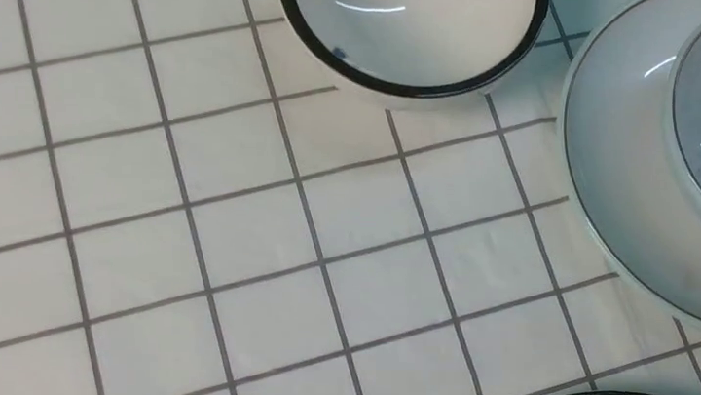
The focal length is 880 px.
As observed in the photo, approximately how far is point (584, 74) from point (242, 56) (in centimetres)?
15.6

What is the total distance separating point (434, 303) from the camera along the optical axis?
373mm

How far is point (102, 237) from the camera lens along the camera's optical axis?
1.241 ft

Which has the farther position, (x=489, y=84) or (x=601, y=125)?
(x=601, y=125)

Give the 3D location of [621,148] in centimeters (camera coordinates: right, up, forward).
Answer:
(12.4, 2.3, 39.3)

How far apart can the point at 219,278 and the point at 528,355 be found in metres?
0.133

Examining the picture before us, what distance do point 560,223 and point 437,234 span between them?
0.056 meters

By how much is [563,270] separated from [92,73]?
0.223 metres

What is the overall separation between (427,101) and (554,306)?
105 millimetres

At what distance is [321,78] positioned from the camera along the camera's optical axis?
1.341ft

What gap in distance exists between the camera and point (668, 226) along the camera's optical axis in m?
0.380

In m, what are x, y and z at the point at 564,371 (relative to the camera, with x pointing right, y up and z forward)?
(0.090, -0.074, 0.364)

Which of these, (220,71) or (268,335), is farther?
(220,71)

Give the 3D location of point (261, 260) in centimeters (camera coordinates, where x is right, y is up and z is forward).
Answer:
(-3.7, -2.7, 37.7)

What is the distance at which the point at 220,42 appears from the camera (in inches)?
16.25

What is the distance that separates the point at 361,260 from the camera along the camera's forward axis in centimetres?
37.9

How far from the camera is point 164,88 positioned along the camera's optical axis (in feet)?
1.324

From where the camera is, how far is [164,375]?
0.359m

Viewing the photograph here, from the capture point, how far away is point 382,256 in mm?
380

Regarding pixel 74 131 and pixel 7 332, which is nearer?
pixel 7 332

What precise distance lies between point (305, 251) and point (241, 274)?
1.10 inches
